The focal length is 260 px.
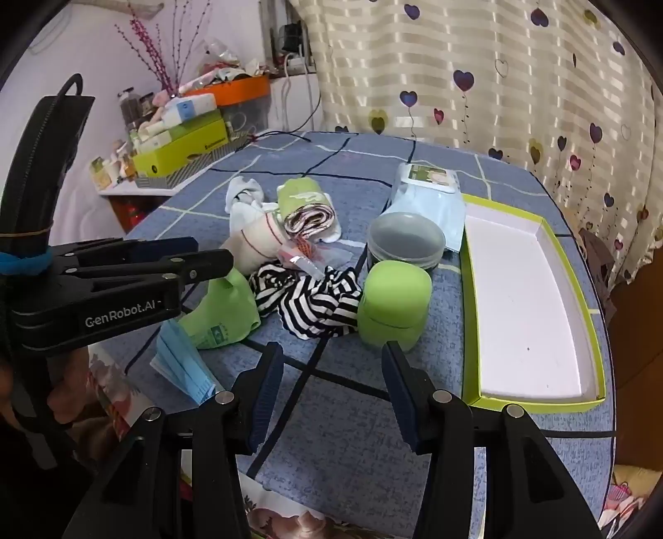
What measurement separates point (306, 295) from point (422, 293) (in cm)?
9.1

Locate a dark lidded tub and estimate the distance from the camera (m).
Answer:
(406, 240), 0.213 m

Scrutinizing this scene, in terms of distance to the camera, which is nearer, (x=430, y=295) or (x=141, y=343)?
(x=430, y=295)

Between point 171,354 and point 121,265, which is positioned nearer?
point 121,265

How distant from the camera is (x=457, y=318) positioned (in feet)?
0.72

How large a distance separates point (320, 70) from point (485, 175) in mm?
504

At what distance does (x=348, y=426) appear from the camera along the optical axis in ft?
0.54

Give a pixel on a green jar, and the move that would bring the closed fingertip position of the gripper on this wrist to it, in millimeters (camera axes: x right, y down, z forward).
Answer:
(393, 307), offset (40, -20, 36)

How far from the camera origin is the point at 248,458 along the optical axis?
0.472 ft

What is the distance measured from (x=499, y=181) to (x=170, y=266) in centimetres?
57.9

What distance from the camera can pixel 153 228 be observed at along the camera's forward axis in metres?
0.37

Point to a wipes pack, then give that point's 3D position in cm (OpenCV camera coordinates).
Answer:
[431, 195], at (10.7, -9.2, 24.7)

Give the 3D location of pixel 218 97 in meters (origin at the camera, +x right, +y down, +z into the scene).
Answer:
(-0.337, -0.552, 0.562)

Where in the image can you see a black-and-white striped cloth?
(311, 302)

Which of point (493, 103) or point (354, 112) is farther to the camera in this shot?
point (354, 112)

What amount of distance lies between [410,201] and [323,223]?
3.81 inches

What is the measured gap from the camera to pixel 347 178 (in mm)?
421

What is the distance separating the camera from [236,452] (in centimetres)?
6.1

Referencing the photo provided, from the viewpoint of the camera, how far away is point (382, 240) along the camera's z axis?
0.707 ft

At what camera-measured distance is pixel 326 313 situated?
0.21 metres

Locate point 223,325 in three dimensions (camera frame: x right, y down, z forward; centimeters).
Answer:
(-10.0, 4.1, 22.0)
